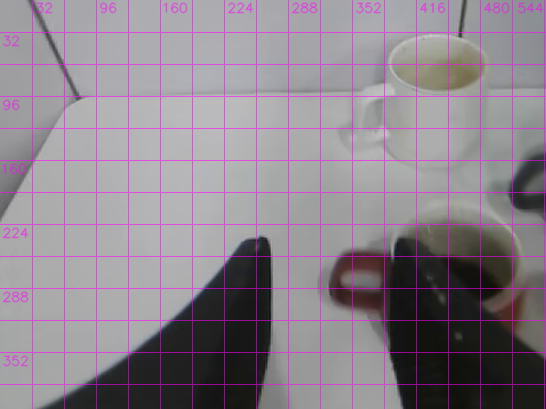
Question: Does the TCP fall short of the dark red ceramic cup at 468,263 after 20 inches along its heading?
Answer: no

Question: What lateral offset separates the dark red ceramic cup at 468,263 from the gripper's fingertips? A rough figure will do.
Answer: It comes to 4 inches right.

